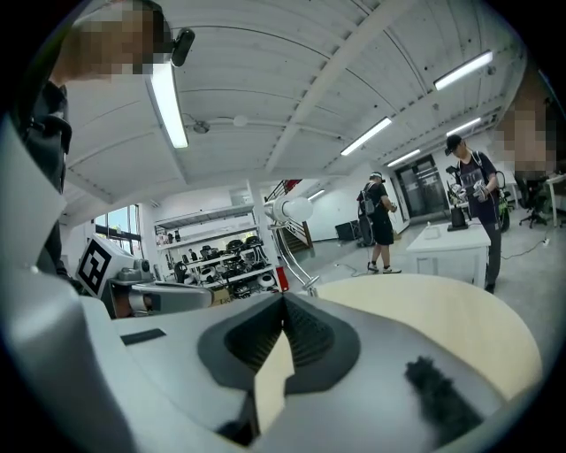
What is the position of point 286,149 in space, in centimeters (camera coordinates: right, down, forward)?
(2.8, -177.6, 282.4)

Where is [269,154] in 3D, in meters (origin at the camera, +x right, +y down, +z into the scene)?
(-0.377, -1.659, 2.815)

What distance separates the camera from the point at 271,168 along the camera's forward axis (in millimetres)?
3079

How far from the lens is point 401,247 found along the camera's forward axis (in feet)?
9.366

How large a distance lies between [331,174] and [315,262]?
10.023 feet

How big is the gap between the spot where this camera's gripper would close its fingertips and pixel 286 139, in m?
2.666

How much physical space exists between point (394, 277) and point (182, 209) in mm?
8929

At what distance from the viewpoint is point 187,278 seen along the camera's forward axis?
199.1 cm

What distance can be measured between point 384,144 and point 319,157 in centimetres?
217.5

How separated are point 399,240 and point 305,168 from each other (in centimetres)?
376.0

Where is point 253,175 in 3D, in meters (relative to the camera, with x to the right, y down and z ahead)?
(-0.824, -1.302, 3.210)

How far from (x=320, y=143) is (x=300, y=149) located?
1.683 ft

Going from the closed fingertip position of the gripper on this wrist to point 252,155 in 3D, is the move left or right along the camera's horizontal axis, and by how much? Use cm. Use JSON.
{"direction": "left", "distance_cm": 72.6}

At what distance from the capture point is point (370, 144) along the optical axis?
3124 millimetres

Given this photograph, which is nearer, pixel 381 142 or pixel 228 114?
pixel 228 114

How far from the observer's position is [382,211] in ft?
6.139

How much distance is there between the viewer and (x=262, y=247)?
2.466 metres

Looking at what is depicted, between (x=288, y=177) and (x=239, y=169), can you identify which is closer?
(x=239, y=169)

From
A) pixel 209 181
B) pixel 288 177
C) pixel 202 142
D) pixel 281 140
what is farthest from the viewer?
pixel 288 177

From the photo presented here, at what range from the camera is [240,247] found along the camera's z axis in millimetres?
2360

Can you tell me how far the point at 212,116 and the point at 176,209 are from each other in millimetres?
7208

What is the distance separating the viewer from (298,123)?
1.842 m

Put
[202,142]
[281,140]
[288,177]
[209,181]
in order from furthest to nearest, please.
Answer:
[288,177] > [209,181] > [281,140] > [202,142]

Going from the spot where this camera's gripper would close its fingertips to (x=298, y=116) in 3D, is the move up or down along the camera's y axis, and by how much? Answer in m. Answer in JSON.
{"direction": "up", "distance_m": 1.788}

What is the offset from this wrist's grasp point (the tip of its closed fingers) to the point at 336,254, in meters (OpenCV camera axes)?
(1.708, 0.876, 4.143)

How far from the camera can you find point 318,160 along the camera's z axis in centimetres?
367.7

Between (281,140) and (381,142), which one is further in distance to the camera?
(381,142)
